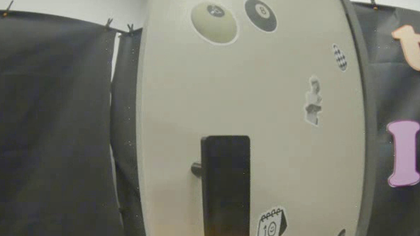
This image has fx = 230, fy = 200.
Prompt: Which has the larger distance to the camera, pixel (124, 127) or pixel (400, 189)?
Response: Pixel (124, 127)

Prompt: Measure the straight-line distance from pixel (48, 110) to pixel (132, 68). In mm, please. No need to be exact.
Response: 491 millimeters

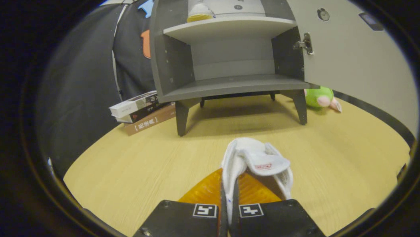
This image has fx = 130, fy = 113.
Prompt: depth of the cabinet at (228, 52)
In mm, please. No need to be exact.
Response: 448 millimeters

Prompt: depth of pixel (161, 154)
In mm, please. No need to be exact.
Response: 284 millimeters

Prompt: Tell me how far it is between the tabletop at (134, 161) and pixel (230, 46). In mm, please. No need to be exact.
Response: 546 millimeters

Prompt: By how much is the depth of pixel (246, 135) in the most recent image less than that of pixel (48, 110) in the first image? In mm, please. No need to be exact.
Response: 502 millimeters

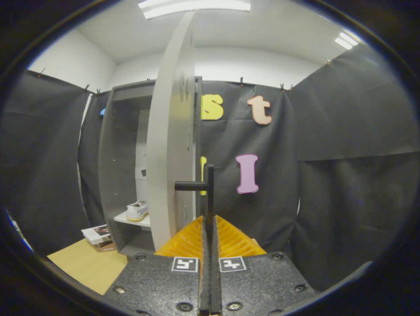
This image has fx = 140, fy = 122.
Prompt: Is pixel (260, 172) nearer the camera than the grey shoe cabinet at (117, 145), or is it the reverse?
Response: The grey shoe cabinet at (117, 145)

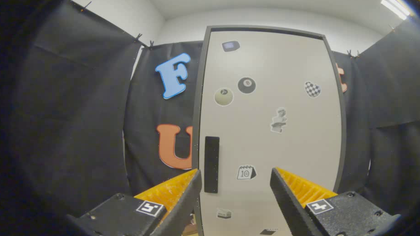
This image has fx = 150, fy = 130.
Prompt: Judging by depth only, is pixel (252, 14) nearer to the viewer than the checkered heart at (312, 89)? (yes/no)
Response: No

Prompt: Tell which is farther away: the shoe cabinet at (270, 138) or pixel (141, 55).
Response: Pixel (141, 55)

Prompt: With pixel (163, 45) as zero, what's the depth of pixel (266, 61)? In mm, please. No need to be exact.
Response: -682 millimeters

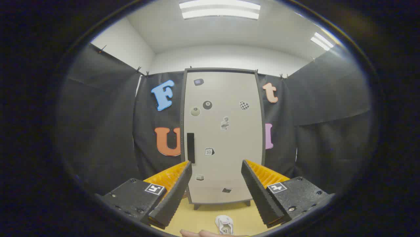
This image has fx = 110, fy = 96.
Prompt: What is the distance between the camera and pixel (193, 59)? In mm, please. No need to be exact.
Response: 1452 millimeters

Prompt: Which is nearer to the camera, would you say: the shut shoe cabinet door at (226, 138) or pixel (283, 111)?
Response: The shut shoe cabinet door at (226, 138)

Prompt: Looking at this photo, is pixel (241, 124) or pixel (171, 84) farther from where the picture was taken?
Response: Pixel (171, 84)

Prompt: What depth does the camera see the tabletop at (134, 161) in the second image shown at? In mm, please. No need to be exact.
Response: 262 millimeters

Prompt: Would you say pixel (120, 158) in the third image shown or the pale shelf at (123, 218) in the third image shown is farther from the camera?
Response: Pixel (120, 158) in the third image shown

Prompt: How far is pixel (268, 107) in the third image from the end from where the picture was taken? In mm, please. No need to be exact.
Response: 1017 millimeters

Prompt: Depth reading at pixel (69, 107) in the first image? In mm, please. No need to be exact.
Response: 898 millimeters

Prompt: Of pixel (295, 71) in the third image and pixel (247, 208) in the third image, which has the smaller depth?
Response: Pixel (247, 208) in the third image

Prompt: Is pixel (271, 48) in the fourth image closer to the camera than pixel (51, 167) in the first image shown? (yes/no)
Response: Yes

